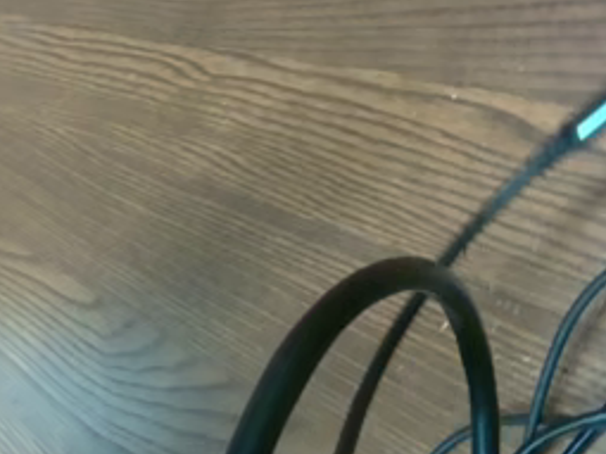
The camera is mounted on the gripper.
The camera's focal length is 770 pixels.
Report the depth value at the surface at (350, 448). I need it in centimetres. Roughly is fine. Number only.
34

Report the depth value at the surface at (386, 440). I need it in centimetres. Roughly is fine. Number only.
33

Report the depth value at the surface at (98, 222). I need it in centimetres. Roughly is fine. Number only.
49

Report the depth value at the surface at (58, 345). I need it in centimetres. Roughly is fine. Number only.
51

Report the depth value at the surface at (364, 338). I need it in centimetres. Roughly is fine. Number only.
35

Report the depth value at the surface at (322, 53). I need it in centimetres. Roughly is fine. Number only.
39

